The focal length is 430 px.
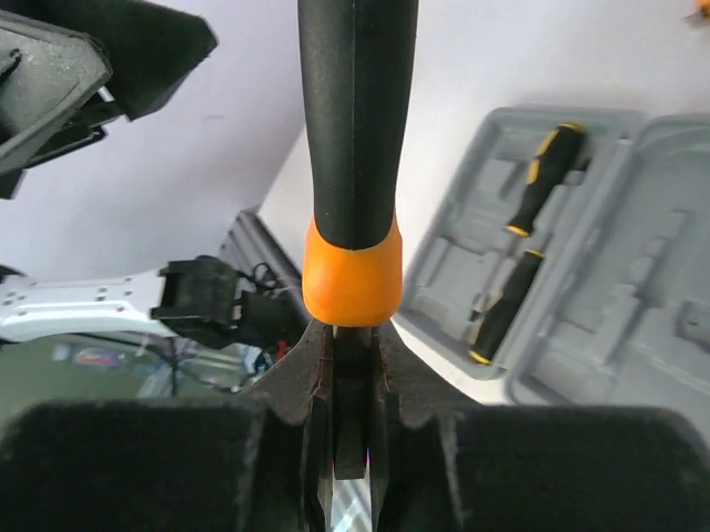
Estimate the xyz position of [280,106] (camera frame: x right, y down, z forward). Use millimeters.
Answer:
(-130, -265, 719)

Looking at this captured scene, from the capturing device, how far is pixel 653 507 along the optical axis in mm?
29

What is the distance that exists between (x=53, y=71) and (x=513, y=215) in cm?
29.3

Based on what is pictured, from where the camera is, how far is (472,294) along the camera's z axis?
13.10 inches

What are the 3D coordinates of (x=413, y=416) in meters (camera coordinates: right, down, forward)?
(0.008, 0.022, 0.063)

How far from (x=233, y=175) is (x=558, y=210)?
577 mm

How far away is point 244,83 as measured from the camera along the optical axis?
678mm

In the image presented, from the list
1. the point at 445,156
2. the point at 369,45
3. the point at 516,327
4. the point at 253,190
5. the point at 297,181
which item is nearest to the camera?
the point at 369,45

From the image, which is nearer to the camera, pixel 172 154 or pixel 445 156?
pixel 445 156

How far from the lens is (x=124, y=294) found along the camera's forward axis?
1.482 feet

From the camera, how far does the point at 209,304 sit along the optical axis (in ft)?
1.445

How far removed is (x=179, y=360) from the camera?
762 mm

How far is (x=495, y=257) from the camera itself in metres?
0.323

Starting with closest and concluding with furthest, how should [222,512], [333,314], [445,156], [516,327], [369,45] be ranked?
[222,512] → [369,45] → [333,314] → [516,327] → [445,156]

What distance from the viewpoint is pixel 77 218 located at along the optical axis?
0.662m

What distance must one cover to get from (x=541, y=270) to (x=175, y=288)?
1.156ft

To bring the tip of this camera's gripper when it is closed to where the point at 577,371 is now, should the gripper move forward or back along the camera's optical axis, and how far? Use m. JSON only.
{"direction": "forward", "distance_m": 0.117}

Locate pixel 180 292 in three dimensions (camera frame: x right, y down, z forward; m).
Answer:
(-0.184, 0.027, 0.446)

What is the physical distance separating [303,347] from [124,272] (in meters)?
0.740

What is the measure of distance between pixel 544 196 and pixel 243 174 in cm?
56.2

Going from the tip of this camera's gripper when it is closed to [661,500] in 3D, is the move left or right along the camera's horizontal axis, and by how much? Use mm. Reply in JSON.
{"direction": "right", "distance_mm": 23}

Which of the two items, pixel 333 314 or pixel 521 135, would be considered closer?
pixel 333 314

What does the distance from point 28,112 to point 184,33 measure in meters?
0.075

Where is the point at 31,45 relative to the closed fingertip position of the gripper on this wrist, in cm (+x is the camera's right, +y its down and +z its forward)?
(-11.2, -9.4, 0.0)

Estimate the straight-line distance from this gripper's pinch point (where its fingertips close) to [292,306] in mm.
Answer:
391

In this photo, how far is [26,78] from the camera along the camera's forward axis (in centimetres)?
15.6

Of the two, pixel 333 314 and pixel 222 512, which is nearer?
pixel 222 512
